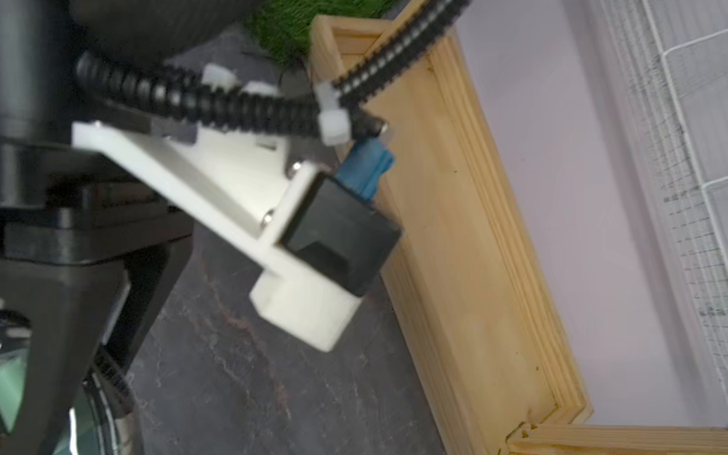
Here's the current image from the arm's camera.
Find the depth of the spot at pixel [563, 208]. Give it in millimetres.
662
Checking: how far is the spot at pixel [482, 122] from my camera right now, in millimetres?
661
How far is the spot at pixel [252, 205] from me, looking through this camera, in millimetres?
132
Of the two, the spot at pixel [417, 238] and the spot at pixel [104, 385], which is closest to the camera?
spot at pixel [104, 385]
I'd like the distance from the camera to the spot at pixel [326, 311]. Give it in millimetres.
133
